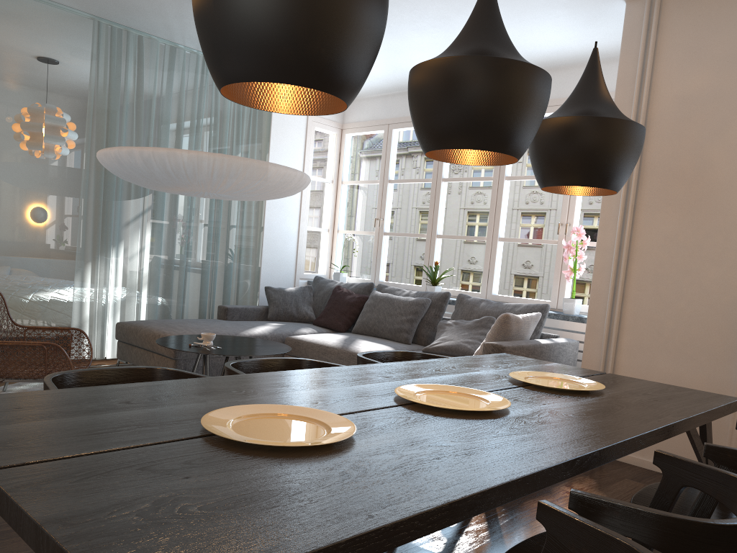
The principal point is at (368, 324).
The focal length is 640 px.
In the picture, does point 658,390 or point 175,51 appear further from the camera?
point 175,51

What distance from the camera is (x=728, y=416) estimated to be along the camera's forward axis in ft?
11.5

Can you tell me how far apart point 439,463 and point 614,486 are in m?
2.46

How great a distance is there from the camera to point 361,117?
6741 millimetres

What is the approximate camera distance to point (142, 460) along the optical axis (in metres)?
1.19

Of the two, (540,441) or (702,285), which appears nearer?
(540,441)

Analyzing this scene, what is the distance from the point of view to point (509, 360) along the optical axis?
2.99 metres

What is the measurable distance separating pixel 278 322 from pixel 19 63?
2.84m

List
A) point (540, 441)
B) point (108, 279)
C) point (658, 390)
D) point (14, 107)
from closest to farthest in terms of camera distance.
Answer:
1. point (540, 441)
2. point (658, 390)
3. point (14, 107)
4. point (108, 279)

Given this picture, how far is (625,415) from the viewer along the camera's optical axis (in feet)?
6.47

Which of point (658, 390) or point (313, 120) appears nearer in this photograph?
point (658, 390)

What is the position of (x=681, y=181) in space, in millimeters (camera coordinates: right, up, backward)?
(1798, 818, -3652)

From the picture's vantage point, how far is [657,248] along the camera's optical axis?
3.75 metres

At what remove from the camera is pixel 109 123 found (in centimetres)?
515

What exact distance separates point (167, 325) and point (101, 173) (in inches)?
53.6

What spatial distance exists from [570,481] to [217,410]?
2475 millimetres

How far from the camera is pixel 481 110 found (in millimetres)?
1684

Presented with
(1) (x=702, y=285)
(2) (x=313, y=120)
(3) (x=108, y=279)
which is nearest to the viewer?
(1) (x=702, y=285)

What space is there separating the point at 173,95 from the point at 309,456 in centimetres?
503

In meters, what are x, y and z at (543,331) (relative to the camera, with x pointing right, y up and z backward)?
(1.36, -0.06, -4.96)

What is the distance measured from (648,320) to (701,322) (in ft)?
0.95

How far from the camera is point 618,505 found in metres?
1.22

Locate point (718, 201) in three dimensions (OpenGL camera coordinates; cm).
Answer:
(194, 68, -352)
